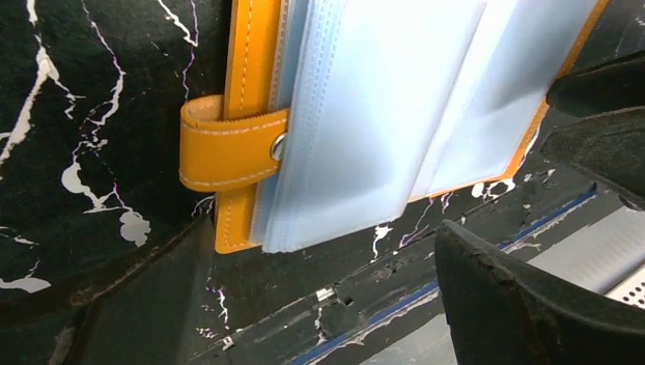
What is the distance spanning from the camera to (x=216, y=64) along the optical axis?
11.5 cm

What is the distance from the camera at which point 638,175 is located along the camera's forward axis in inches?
6.16

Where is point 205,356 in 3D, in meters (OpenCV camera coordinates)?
(-0.054, 0.081, 0.211)

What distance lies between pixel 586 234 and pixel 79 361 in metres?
0.463

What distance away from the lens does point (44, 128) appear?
0.339 feet

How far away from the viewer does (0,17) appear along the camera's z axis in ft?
0.279

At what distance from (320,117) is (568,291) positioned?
0.238ft

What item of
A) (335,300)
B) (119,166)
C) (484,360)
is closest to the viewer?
(484,360)

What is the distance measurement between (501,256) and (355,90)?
57 millimetres

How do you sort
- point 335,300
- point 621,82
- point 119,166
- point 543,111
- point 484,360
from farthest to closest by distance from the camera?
point 335,300
point 543,111
point 621,82
point 119,166
point 484,360

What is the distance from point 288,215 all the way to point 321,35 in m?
0.061

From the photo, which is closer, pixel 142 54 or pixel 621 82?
pixel 142 54

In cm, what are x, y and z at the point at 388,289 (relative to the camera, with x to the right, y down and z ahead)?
(3.9, 6.4, 26.9)

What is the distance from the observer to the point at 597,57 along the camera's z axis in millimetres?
216

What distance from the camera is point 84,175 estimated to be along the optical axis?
11.6cm

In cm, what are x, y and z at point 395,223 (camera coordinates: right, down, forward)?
(3.6, 2.0, 22.0)

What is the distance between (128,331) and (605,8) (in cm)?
22.0

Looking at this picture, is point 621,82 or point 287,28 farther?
point 621,82

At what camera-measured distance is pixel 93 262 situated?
137 millimetres

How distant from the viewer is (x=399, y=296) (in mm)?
284

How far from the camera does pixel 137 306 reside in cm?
9.2

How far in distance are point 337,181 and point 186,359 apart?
2.69 inches

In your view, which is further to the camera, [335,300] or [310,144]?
[335,300]
